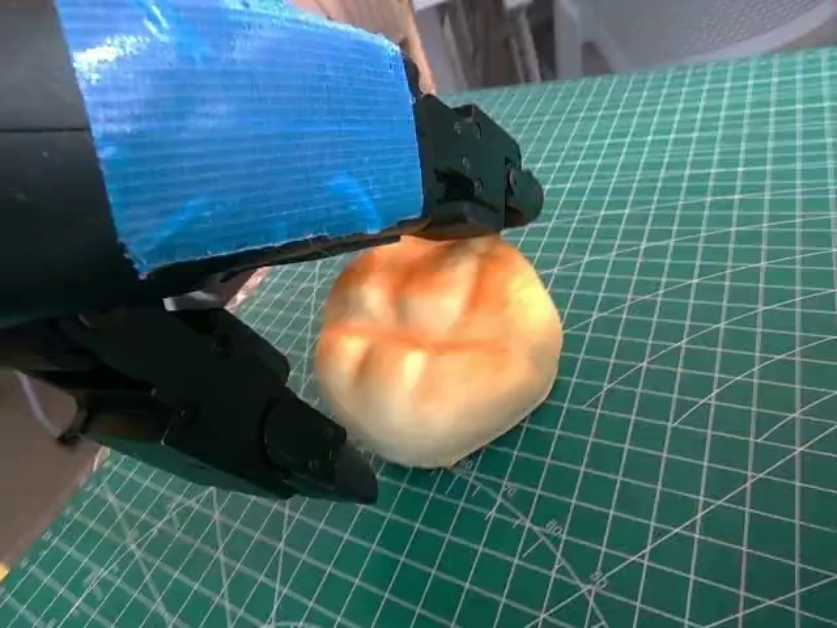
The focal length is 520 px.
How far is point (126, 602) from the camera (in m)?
0.153
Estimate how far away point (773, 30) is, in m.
0.642
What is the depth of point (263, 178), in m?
0.064
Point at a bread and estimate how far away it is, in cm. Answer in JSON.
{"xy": [440, 343], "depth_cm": 13.5}
